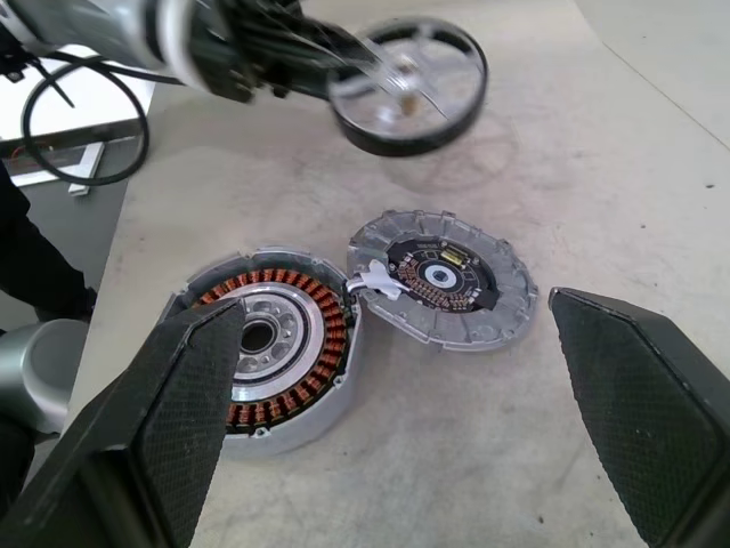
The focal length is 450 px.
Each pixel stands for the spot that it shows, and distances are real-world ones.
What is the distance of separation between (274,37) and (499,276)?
0.15m

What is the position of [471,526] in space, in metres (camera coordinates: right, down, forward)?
(0.038, 0.088, 0.155)

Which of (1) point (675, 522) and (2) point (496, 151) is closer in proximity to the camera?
(1) point (675, 522)

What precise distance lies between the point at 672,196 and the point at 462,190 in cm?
11.8

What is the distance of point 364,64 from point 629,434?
0.18 metres

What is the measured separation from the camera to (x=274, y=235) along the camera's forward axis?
0.824 feet

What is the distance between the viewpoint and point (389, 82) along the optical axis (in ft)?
0.67

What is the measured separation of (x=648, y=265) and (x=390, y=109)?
0.492 ft

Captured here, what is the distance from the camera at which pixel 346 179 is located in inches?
10.91

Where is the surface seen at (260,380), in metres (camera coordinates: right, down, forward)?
(-0.037, 0.040, 0.165)

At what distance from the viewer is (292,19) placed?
8.24 inches

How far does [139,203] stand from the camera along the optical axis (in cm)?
28.0

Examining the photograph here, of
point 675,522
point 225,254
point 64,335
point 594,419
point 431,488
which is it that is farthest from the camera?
point 64,335

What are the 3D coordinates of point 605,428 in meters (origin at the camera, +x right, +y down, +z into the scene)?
(0.044, 0.028, 0.081)

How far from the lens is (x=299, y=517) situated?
0.527 feet

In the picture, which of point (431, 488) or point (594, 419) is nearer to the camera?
point (594, 419)

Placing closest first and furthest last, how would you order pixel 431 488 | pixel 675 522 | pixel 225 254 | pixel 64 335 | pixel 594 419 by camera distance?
pixel 675 522, pixel 594 419, pixel 431 488, pixel 225 254, pixel 64 335

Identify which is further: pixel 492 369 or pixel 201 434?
pixel 492 369

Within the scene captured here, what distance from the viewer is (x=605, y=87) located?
13.20 inches

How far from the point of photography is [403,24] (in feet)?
0.71

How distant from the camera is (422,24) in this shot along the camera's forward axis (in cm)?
21.4

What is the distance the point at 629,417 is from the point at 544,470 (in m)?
0.11

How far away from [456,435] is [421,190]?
0.14 m
